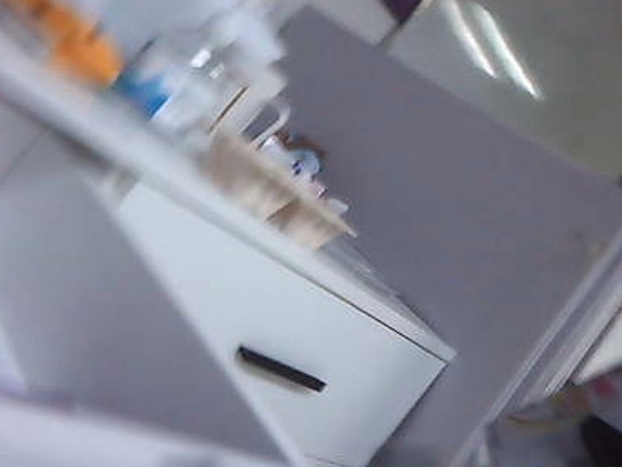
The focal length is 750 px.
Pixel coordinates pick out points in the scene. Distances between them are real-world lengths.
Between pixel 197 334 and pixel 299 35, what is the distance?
1055 mm

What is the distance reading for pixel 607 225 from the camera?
3.173 ft

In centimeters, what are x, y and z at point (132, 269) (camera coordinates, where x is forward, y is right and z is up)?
(51.6, -11.7, -2.3)

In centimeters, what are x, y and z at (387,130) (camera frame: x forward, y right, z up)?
(123.7, 12.7, 17.0)

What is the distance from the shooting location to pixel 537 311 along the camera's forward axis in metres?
0.997

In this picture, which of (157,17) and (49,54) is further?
(157,17)

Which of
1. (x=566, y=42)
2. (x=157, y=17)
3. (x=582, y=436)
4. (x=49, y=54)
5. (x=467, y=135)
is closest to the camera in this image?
(x=582, y=436)

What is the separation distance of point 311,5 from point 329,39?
90 mm

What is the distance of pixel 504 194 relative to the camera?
42.51 inches

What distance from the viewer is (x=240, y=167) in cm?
70.7

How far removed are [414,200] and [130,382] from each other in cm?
75.6

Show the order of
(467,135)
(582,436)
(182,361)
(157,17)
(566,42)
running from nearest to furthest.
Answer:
(582,436)
(182,361)
(157,17)
(467,135)
(566,42)

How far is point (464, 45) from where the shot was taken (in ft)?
5.596

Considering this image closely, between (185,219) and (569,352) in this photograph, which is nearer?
(185,219)

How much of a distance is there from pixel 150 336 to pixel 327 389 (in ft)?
1.554

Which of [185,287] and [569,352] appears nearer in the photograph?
[185,287]

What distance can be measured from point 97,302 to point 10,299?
8.9cm

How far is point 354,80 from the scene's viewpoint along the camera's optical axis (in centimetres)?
130.9

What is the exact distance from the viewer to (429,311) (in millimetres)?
1098

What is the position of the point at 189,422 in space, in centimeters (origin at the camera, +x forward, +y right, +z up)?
(43.9, -6.7, -10.5)

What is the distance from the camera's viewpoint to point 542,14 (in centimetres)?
179.4

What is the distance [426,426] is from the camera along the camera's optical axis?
3.434 feet

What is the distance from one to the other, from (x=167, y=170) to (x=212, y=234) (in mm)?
88
